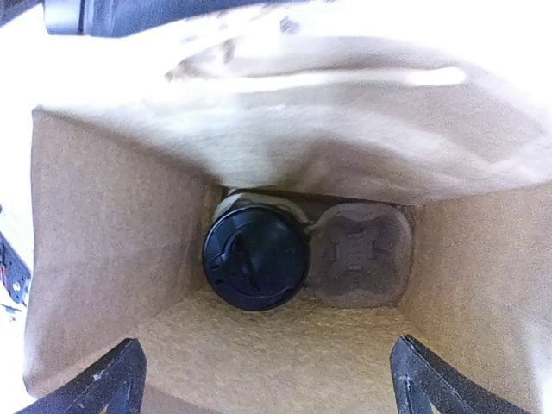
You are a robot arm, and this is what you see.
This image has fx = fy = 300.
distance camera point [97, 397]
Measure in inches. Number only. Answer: 2.4
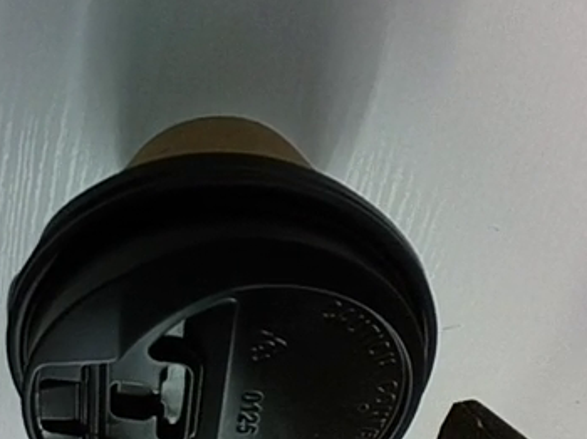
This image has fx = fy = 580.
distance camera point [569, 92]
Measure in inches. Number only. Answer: 7.8
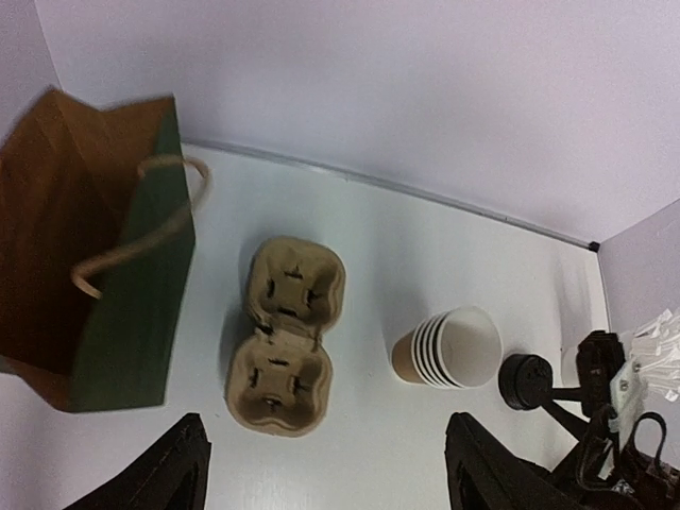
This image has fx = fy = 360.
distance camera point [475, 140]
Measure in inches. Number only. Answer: 19.5
